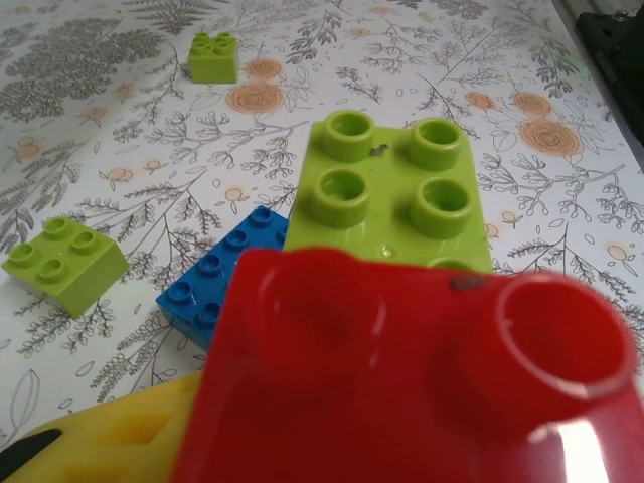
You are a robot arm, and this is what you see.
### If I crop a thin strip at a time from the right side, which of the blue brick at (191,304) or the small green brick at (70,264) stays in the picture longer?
the small green brick

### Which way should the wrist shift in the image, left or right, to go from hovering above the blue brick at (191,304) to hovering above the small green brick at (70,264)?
left

